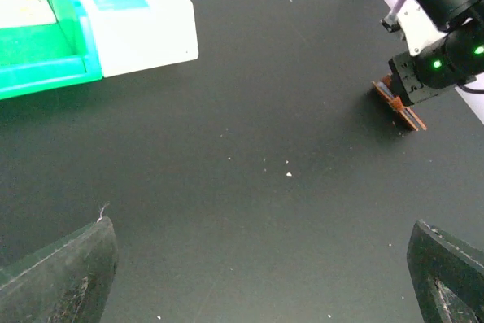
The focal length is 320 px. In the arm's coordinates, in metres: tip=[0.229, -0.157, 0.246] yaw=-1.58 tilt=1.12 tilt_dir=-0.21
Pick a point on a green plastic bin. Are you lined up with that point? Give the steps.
Green plastic bin: at (42, 62)
Where the gripper would land if lowered vertically: (158, 316)
Gap right in the picture ≈ -0.158 m
Gap up in the picture ≈ 0.204 m
Picture right, in the arm's axes = (cos(yaw), sin(yaw)) = (cos(-1.58), sin(-1.58)) = (-0.009, -1.000)
Picture up, in the arm's axes = (-sin(yaw), cos(yaw)) = (1.000, -0.009)
Move = gap right × picture right + gap up × picture up = -0.158 × (-0.009, -1.000) + 0.204 × (1.000, -0.009) = (0.205, 0.156) m
Goal = tip + move = (0.229, -0.157) + (0.205, 0.156) = (0.434, -0.001) m
Length of the move = √(0.205² + 0.156²) = 0.258 m
Lined up (within 0.02 m)? 0.258 ≥ 0.02, so no
